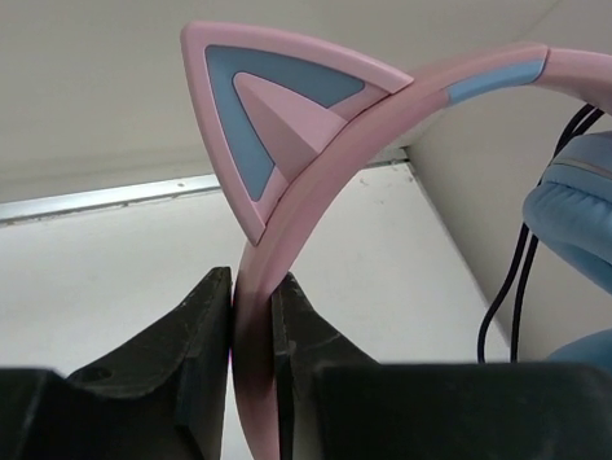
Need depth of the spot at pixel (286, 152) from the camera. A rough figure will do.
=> 12 centimeters
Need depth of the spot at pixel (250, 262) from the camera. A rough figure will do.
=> 12 centimeters
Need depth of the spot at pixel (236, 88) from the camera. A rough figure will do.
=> 11 centimeters
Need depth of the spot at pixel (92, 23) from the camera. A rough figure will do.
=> 39 centimeters
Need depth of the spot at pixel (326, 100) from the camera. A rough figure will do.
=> 12 centimeters
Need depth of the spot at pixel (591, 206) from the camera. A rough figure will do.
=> 14 centimeters
